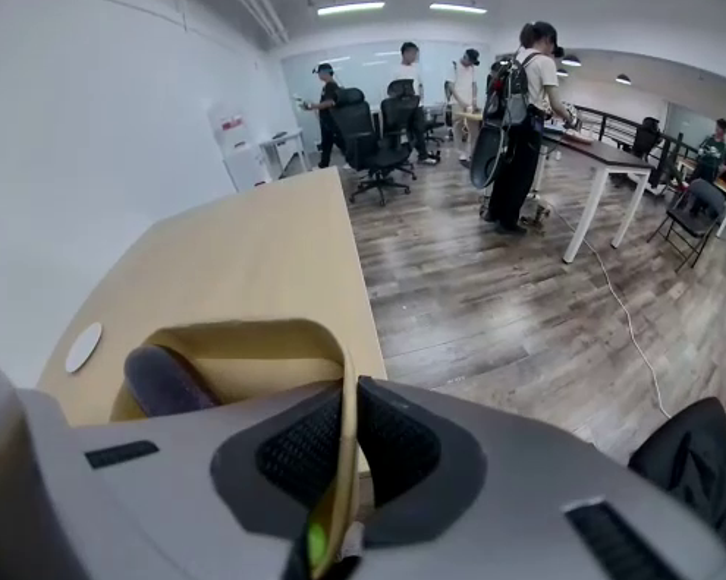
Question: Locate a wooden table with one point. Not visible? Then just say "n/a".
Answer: x=244, y=257

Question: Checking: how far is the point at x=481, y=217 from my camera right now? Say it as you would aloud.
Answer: one hundred sixty centimetres

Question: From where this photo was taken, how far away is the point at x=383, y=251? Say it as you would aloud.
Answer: one hundred forty-nine centimetres

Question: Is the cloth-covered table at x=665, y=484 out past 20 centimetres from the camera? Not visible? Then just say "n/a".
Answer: n/a

